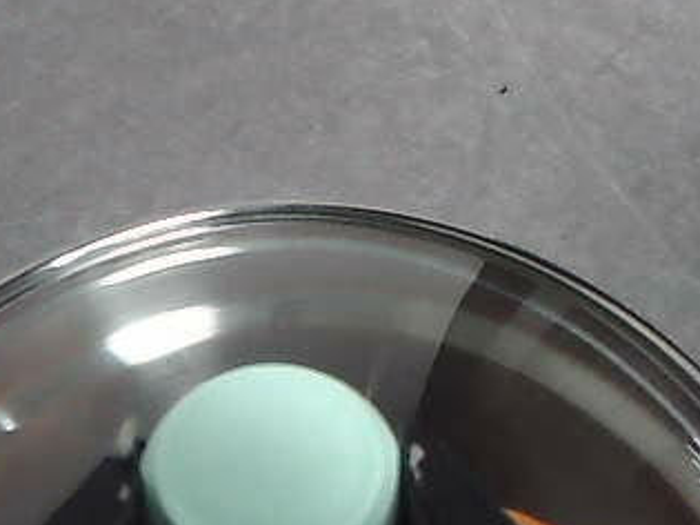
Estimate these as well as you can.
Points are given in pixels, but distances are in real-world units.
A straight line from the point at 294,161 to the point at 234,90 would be 2.2 inches long.
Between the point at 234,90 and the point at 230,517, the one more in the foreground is the point at 230,517.
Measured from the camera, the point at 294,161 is 16.6 inches away.
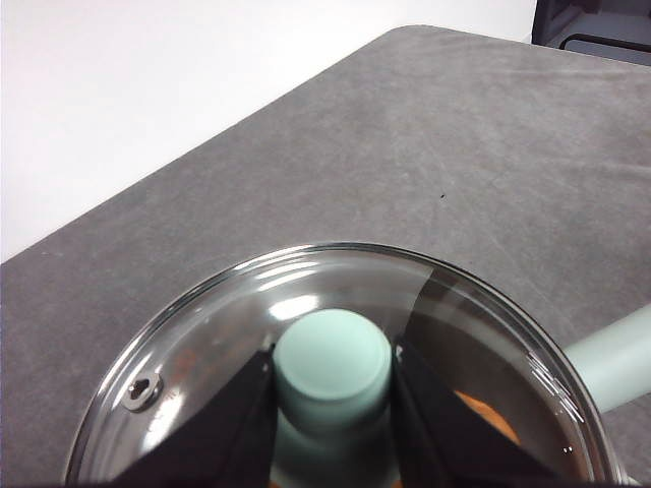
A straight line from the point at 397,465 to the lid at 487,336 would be 3.1 inches long.
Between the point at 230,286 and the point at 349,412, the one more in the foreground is the point at 349,412.
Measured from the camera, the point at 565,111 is 21.1 inches away.
